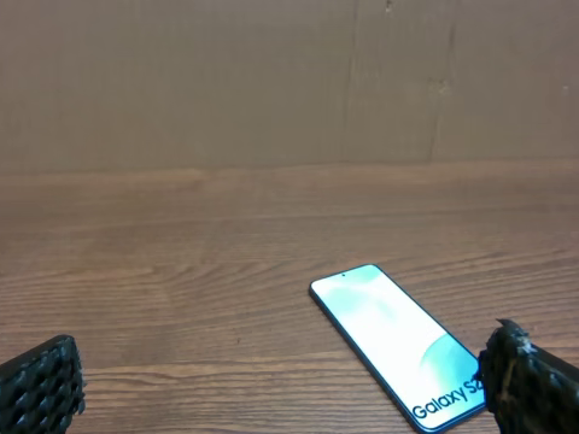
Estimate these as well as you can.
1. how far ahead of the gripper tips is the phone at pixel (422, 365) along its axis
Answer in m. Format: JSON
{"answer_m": 0.137}
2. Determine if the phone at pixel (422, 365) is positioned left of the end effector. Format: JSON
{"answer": false}
